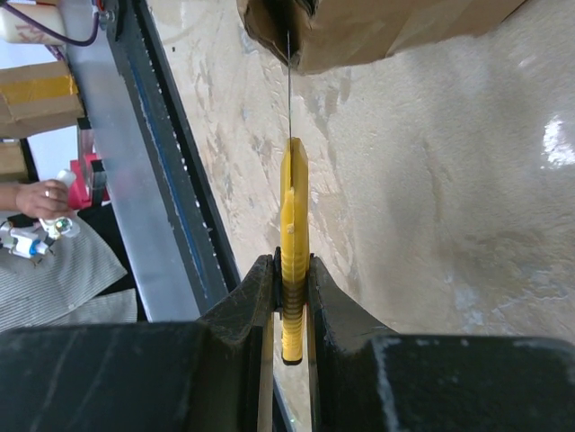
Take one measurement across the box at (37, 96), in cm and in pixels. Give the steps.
Physical size ~ 14.8 cm
Opposite edges: (33, 65), (43, 131)
Size in the image = sqrt((43 - 33)**2 + (131 - 65)**2) = 67 px
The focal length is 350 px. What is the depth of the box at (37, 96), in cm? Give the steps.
Distance = focal length * physical size / size in the image = 350 * 14.8 / 67 = 77.3 cm
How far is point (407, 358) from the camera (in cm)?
3.2
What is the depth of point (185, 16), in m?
0.30
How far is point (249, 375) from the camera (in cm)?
6.0
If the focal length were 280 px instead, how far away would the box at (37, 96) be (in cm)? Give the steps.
Distance = focal length * physical size / size in the image = 280 * 14.8 / 67 = 61.9 cm
